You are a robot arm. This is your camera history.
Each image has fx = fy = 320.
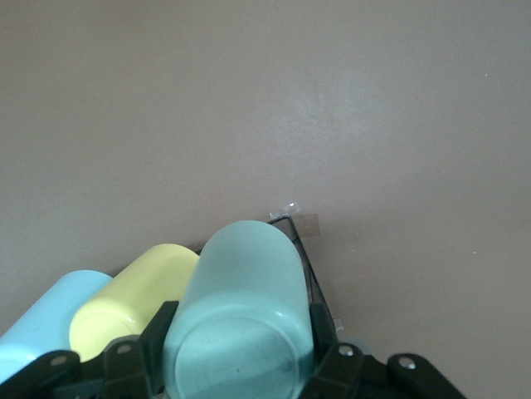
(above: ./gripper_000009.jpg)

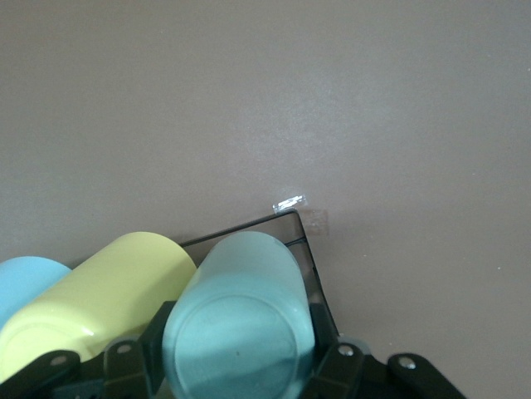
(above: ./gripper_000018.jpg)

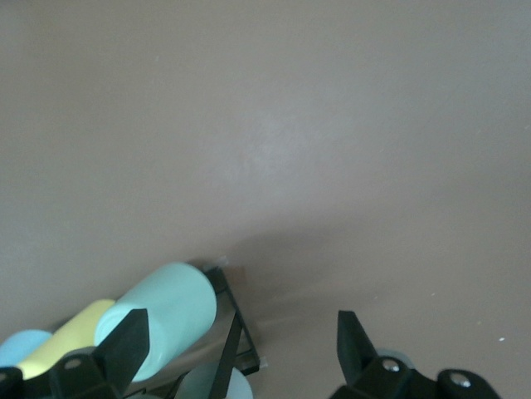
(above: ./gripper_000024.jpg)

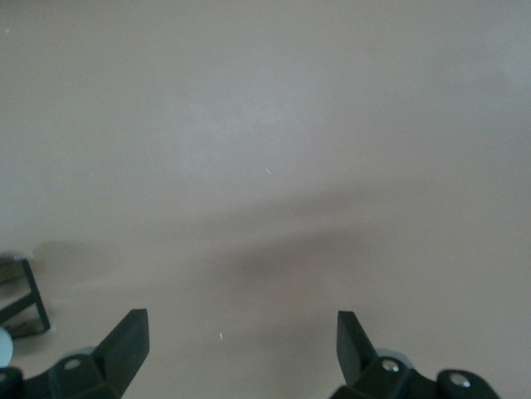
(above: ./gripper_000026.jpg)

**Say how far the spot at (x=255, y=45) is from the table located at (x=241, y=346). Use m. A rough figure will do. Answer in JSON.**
{"value_m": 0.50}

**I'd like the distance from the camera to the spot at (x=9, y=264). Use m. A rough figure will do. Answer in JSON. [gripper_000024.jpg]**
{"value_m": 0.39}

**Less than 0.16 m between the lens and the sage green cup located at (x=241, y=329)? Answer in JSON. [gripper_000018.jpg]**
{"value": true}

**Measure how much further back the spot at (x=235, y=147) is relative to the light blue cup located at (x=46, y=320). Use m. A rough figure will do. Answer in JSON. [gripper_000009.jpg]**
{"value_m": 0.12}

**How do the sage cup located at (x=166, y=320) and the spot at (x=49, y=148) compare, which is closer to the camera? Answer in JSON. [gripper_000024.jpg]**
{"value": "sage cup located at (x=166, y=320)"}

